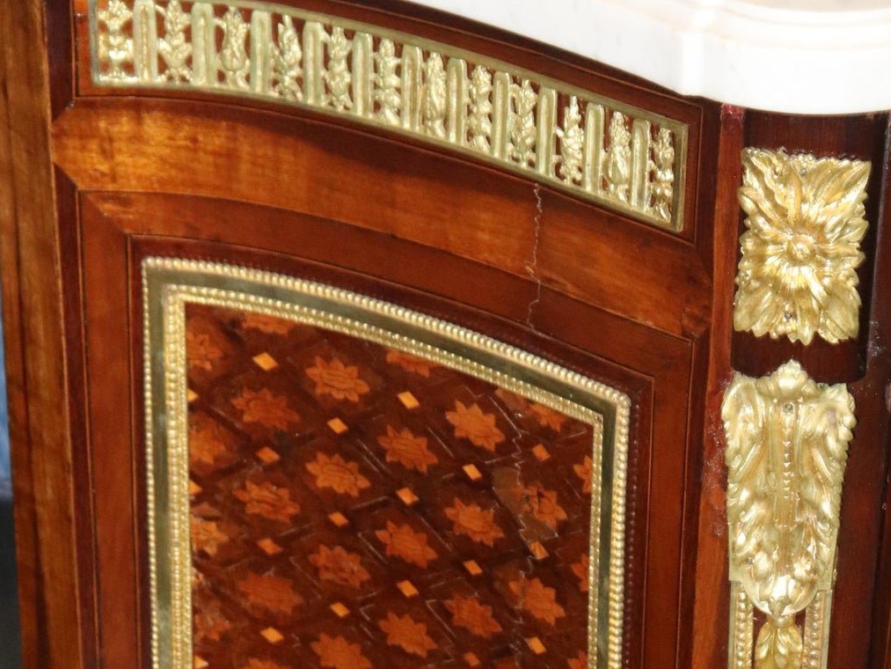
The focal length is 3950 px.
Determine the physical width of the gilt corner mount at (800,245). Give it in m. 0.06
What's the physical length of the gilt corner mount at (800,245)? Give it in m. 0.09
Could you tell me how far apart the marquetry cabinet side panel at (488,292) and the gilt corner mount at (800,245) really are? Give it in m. 0.22
